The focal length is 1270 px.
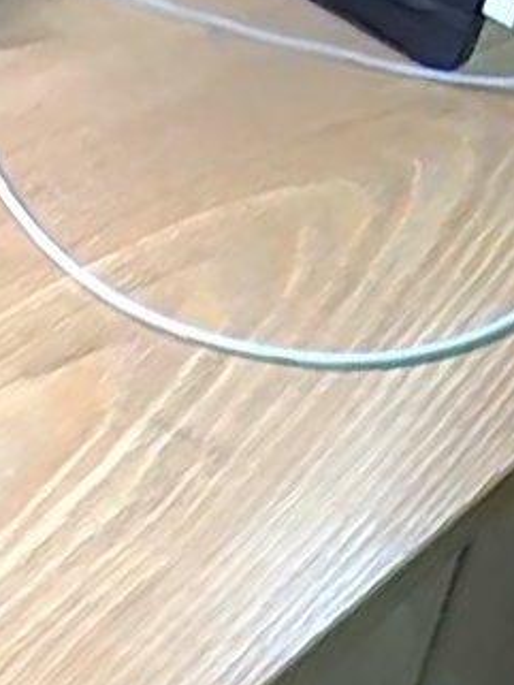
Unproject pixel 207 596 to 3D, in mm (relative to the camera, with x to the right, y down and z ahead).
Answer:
(-13, 66, 331)

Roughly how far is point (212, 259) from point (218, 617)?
0.144 m

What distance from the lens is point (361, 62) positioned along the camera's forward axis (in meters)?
0.533

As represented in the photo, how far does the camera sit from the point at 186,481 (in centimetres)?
35.9

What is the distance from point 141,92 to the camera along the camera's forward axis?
0.498 meters

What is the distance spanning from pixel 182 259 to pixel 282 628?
14.8cm

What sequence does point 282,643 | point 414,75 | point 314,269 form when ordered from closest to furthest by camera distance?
point 282,643 < point 314,269 < point 414,75

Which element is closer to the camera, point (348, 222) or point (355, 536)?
point (355, 536)

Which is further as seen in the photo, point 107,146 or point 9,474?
point 107,146

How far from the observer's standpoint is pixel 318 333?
409mm

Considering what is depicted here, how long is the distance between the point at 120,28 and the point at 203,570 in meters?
0.274

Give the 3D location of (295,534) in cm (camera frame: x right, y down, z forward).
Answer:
(1.1, 5.3, 35.1)

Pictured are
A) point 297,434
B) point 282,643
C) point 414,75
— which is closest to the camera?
point 282,643

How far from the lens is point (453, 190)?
0.470m

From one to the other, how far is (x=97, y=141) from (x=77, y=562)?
19.2cm

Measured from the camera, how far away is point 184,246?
1.424 feet

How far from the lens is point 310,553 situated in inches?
13.66

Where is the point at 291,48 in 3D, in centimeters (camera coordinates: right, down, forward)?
(1.4, -12.3, 53.4)

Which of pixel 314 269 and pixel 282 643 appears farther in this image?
pixel 314 269

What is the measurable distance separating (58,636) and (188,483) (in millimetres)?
61

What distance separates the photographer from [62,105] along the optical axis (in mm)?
486

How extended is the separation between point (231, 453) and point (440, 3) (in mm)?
248

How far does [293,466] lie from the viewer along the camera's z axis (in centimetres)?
36.8
